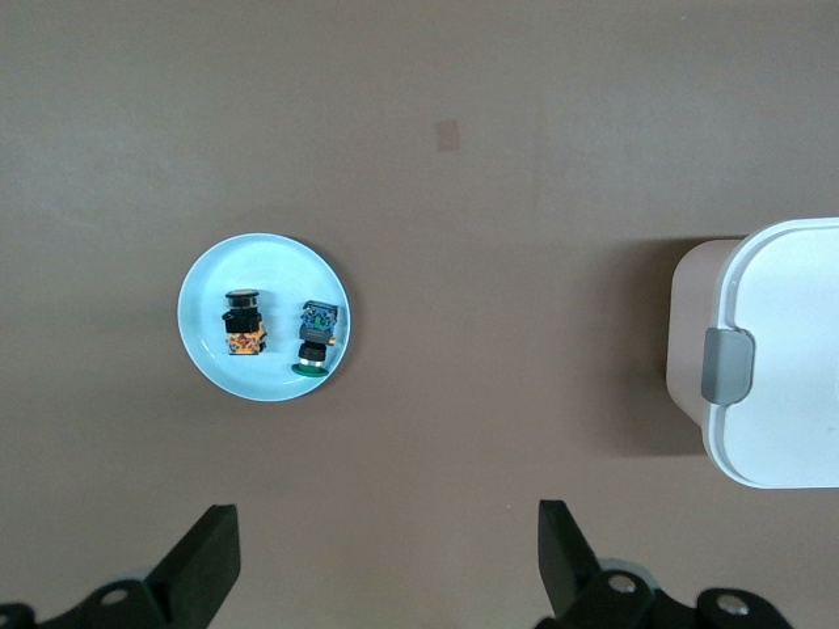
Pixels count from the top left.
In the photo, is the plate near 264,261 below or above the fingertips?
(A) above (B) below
A
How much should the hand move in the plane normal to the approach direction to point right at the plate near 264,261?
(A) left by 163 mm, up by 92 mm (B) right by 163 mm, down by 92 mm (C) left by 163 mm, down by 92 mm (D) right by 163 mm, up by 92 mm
A
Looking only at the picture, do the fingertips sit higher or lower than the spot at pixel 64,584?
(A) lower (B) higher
B
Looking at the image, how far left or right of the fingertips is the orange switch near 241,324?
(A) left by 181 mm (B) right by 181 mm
A
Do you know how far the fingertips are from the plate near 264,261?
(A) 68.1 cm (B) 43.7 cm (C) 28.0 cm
B
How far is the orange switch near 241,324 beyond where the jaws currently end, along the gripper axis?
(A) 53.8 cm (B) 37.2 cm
B
